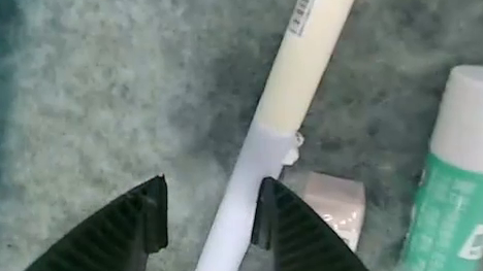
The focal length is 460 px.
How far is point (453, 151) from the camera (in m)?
0.11
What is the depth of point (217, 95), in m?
0.12
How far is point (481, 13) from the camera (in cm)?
11.5
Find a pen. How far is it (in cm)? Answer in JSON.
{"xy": [312, 28], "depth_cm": 10.6}
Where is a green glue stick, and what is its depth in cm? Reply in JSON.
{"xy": [451, 203], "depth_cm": 11.6}
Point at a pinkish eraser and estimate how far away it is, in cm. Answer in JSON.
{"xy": [327, 203], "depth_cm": 12.0}
